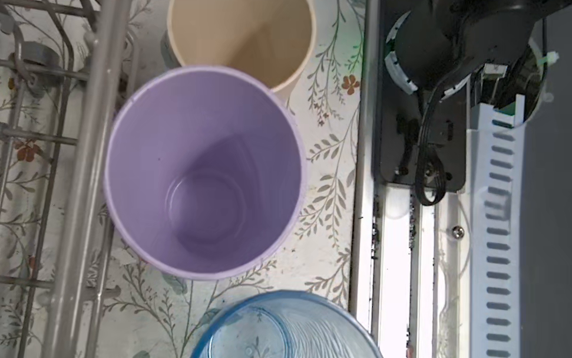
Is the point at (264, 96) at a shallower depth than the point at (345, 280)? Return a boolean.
true
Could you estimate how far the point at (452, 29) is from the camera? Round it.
approximately 27 centimetres
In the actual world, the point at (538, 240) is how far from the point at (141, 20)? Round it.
approximately 35 centimetres
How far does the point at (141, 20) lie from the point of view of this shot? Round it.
approximately 31 centimetres
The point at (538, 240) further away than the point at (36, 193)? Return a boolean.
true
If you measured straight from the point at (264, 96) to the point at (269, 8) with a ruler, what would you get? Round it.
approximately 9 centimetres
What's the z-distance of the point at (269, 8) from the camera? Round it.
approximately 25 centimetres
